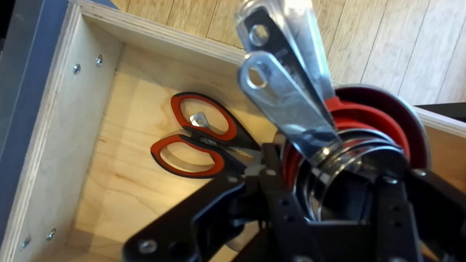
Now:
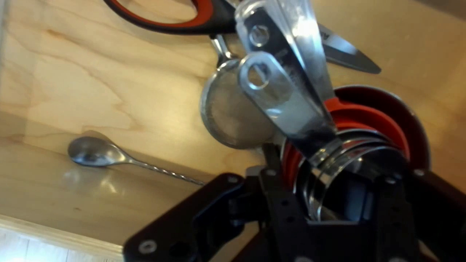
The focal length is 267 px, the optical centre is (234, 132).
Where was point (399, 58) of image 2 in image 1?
hidden
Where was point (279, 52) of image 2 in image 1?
moved
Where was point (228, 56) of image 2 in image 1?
hidden
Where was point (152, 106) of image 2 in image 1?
hidden
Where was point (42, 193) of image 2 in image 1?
out of view
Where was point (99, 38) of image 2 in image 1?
[148, 178]
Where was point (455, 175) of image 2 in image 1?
out of view
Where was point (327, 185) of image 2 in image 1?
on the gripper
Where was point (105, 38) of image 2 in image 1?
[152, 178]
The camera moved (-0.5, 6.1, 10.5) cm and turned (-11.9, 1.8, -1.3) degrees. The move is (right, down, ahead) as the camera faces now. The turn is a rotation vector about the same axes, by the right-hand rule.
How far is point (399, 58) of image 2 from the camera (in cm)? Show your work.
Same point in image 1: hidden, so can't triangulate
Estimated depth ≈ 21.7 cm
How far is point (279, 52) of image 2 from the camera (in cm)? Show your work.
Same point in image 1: it moved, so can't triangulate
Estimated depth ≈ 12.5 cm
